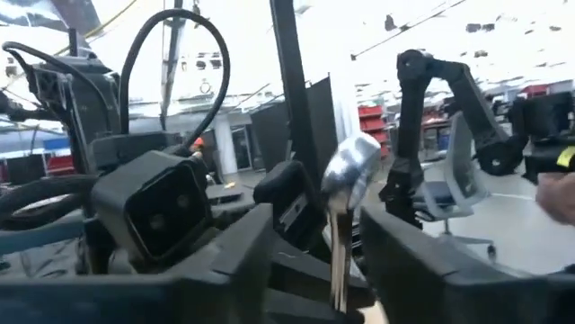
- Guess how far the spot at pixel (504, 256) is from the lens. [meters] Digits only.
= 1.968
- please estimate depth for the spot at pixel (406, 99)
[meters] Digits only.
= 0.644
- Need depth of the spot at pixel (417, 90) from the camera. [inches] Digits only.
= 24.9
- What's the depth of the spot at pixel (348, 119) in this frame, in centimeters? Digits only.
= 413.2
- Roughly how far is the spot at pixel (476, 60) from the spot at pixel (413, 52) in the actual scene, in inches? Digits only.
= 167.9
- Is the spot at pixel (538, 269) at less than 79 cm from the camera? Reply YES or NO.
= NO
